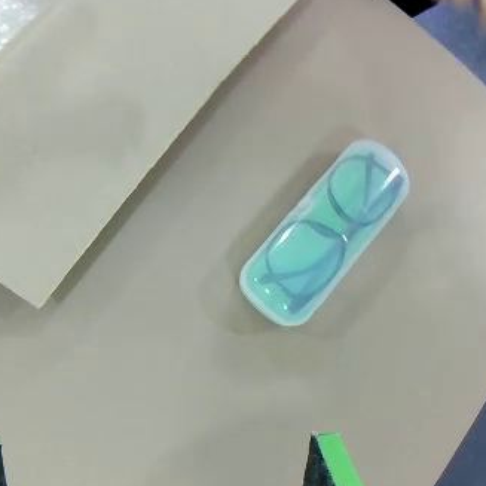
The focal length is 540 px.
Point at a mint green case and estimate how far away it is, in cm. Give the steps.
Location: (306, 256)
Edges: (296, 206), (357, 259)
Size in the image = sqrt((357 - 296)^2 + (259 - 206)^2) = 81 px
True size: about 5.9 cm
Depth = focal length * true size / size in the image = 540 * 5.9 / 81 = 39.3 cm
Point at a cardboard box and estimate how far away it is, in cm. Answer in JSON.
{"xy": [17, 182], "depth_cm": 31.1}
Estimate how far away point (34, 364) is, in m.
0.375
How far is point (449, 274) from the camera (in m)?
0.427
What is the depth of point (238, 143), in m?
0.401
